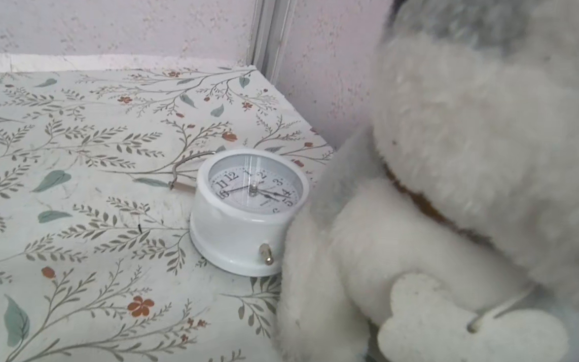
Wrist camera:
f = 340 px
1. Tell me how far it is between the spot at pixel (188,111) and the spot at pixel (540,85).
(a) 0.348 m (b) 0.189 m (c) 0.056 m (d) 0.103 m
(a) 0.348 m
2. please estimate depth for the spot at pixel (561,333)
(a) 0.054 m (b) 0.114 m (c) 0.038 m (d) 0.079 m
(b) 0.114 m
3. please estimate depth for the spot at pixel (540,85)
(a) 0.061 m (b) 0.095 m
(b) 0.095 m
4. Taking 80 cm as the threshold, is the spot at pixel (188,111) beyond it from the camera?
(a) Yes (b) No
(b) No
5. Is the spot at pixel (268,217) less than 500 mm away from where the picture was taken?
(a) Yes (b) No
(a) Yes
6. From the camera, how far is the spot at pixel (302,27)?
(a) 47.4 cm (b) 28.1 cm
(a) 47.4 cm
